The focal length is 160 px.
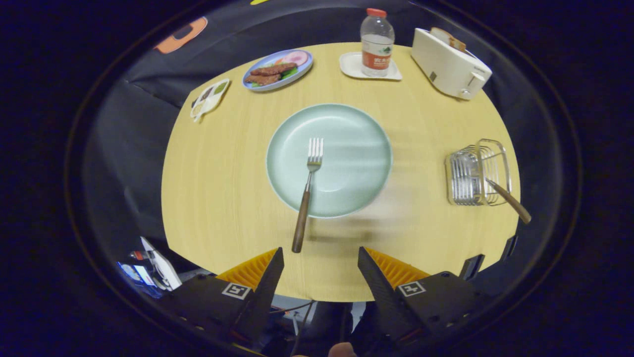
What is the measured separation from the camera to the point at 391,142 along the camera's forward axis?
0.812 ft

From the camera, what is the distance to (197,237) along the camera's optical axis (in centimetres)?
30.0

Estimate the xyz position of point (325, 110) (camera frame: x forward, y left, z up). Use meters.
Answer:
(0.260, -0.007, 0.145)

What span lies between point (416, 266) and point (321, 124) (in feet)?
1.11

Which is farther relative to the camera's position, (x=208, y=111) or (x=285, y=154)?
(x=208, y=111)

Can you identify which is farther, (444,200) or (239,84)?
(239,84)

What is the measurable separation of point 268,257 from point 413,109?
35.7 cm

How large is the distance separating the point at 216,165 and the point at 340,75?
15.15 inches

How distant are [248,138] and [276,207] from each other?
183 mm

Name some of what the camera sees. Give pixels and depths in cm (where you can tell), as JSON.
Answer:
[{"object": "pale green plate", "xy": [356, 148], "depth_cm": 25.4}, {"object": "round wooden table", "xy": [223, 199], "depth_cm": 29.7}, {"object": "wire cutlery holder", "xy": [476, 172]}, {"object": "water bottle", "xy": [377, 42]}, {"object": "fork", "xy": [307, 193], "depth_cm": 23.7}, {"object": "wooden-handled utensil", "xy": [510, 201]}]

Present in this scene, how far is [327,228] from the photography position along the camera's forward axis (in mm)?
248

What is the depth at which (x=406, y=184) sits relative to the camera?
0.23 m

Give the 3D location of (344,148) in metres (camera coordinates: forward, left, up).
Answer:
(0.259, -0.038, 0.064)

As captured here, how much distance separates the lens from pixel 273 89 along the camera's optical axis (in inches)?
12.15

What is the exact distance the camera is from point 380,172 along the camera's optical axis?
0.764 ft

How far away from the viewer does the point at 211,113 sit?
1.199ft

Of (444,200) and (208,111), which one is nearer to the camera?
(444,200)

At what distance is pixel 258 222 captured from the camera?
0.895 ft
